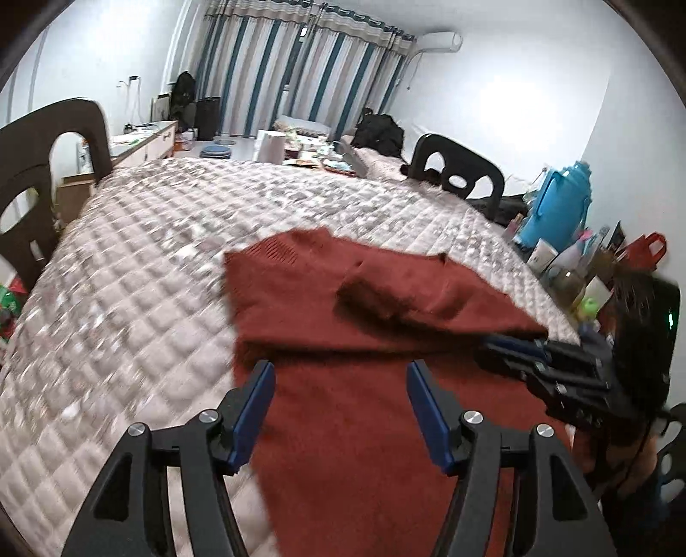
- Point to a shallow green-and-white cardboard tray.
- no shallow green-and-white cardboard tray visible
- Find a rust-red knit sweater and give the pixel.
- column 365, row 406
- From where this photo was taken, how far away is the point at column 395, row 112 (feet)? Round it.
- 11ft
- Any quilted table in view? Answer yes or no.
- yes
- Work out how far the point at column 304, row 141 is from the camera's viewpoint. (in feet) Round it.
- 6ft
